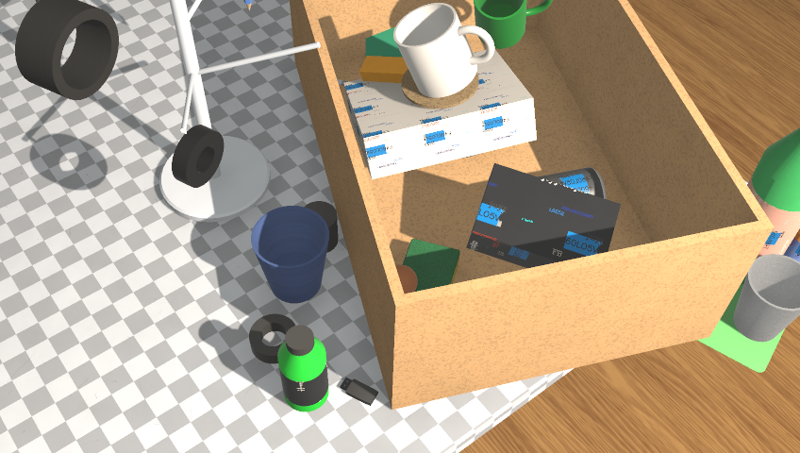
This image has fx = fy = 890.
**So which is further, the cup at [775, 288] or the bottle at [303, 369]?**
The cup

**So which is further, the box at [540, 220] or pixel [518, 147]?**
Pixel [518, 147]

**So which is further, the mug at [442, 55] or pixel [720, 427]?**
Pixel [720, 427]

